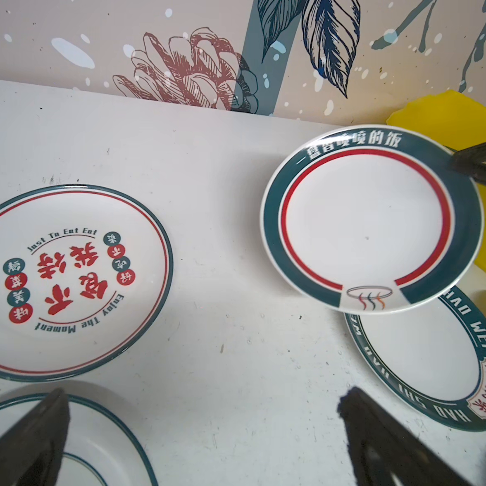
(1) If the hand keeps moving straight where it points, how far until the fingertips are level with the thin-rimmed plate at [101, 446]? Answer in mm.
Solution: Still 56 mm.
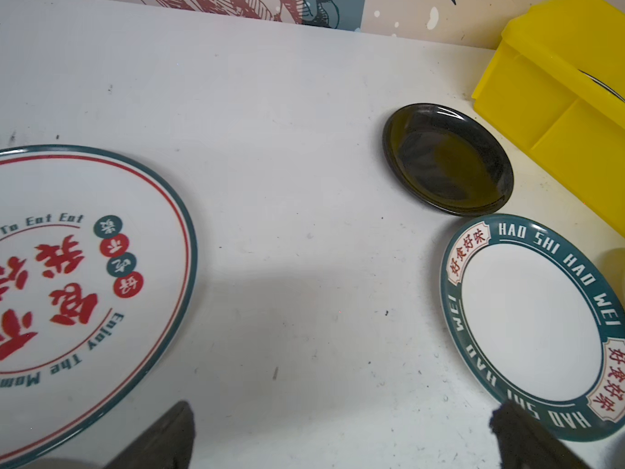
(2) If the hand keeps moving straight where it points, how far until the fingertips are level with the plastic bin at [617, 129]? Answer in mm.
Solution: Still 249 mm.
